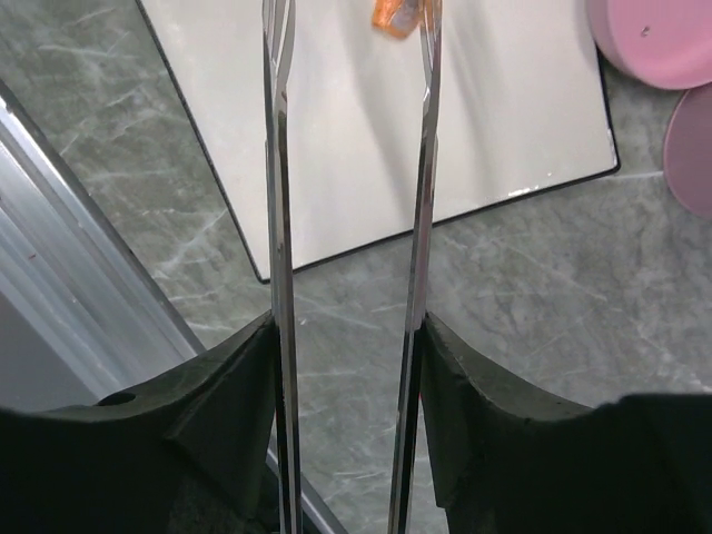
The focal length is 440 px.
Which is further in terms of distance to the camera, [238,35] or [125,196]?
[125,196]

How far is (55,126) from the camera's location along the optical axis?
254mm

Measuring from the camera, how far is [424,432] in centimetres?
33.9

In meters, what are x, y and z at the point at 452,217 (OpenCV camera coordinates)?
(0.052, -0.028, 0.258)

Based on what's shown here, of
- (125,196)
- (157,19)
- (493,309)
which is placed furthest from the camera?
(493,309)

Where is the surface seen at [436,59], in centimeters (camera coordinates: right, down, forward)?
(3.8, -10.7, 22.8)

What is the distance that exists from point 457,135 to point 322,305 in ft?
0.46

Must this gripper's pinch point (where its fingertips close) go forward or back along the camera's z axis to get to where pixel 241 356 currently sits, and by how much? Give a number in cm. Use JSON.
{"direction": "back", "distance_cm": 4.8}

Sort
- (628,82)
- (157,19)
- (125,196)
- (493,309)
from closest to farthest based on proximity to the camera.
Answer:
(157,19) → (628,82) → (125,196) → (493,309)

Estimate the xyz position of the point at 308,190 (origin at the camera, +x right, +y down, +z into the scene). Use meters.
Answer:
(-0.032, -0.042, 0.251)

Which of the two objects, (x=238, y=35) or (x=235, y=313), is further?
(x=235, y=313)

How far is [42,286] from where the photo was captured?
29.1 cm

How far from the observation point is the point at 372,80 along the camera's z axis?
23.2cm

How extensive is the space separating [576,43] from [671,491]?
0.813 feet

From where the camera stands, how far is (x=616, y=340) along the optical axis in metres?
0.31

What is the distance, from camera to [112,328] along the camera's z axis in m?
0.30

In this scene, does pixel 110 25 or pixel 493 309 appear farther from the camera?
pixel 493 309

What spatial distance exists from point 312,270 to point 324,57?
0.13m

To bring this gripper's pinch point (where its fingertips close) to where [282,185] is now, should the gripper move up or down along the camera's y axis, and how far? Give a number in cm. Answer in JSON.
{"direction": "up", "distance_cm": 6.4}

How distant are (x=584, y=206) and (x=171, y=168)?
0.26m

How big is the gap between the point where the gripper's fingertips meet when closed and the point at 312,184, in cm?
12.2

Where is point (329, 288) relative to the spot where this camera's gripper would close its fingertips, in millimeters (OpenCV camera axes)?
(-18, -2, 144)

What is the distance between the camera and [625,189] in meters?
0.27

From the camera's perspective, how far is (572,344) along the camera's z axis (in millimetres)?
310

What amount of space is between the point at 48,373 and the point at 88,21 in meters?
0.24

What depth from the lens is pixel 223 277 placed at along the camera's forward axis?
11.44 inches

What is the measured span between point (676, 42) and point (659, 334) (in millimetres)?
189
